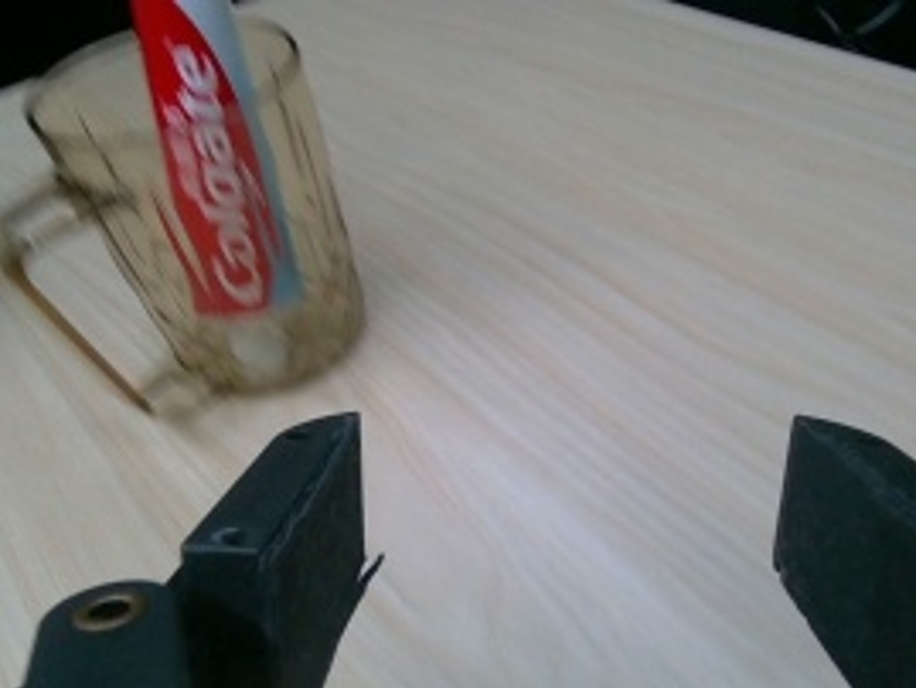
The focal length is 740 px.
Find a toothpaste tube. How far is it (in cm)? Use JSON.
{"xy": [243, 270], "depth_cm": 22.6}
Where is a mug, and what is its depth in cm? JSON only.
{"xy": [243, 349], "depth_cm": 24.8}
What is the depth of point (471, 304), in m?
0.288
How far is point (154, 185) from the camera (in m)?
0.201
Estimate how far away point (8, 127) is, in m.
0.428
